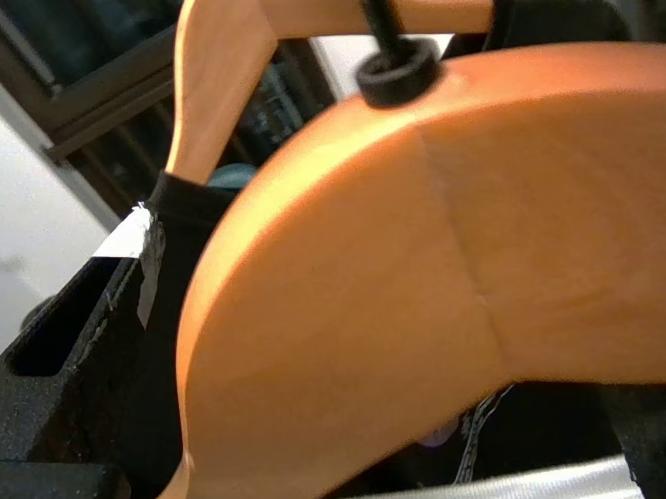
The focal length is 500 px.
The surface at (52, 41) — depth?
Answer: Approximately 1.29 meters.
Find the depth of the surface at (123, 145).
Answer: Approximately 1.40 meters.
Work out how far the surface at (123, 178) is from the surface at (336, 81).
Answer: Approximately 0.68 meters.
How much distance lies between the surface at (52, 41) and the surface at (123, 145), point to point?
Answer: Approximately 0.32 meters.
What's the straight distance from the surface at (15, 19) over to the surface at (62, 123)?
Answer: Approximately 0.28 meters.
